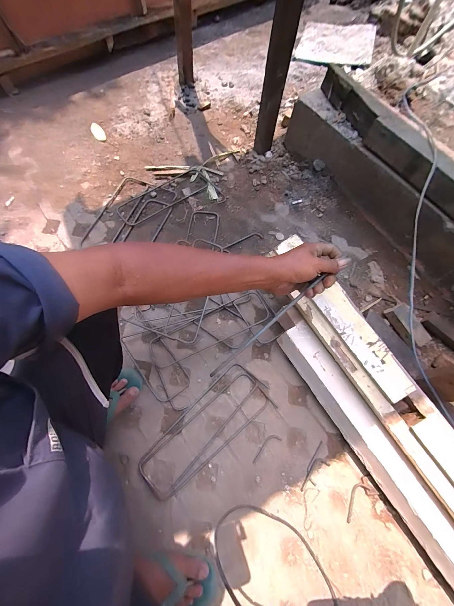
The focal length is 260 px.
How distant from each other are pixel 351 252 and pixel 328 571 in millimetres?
843

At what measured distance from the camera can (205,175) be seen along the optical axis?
3.244 feet

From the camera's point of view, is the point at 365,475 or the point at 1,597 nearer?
the point at 1,597

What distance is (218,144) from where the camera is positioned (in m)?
1.05

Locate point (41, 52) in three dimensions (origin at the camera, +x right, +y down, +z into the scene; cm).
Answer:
(-81.8, -110.3, 112.5)

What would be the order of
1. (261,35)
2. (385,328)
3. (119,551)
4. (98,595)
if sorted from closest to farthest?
(98,595) → (119,551) → (385,328) → (261,35)

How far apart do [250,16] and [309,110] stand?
106.9 centimetres

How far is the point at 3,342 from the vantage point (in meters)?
0.21

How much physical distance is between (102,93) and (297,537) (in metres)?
1.75

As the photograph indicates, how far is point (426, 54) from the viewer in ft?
3.59

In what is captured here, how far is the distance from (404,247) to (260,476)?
2.704 ft

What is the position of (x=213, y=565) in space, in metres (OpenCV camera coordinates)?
(-0.028, 0.551, 0.536)

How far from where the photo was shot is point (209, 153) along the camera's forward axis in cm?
102.2

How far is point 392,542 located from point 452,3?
2006 mm

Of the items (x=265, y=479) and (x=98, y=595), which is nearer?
(x=98, y=595)

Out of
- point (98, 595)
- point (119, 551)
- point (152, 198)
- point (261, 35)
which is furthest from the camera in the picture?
point (261, 35)

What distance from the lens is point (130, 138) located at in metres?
1.06

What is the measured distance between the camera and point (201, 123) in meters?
1.11

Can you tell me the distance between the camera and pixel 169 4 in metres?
1.20

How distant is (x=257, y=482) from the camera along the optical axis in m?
0.60

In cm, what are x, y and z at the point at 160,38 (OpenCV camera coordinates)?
(-33.9, -133.7, 129.3)

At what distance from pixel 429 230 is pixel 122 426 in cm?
101.0

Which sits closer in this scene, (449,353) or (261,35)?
(449,353)
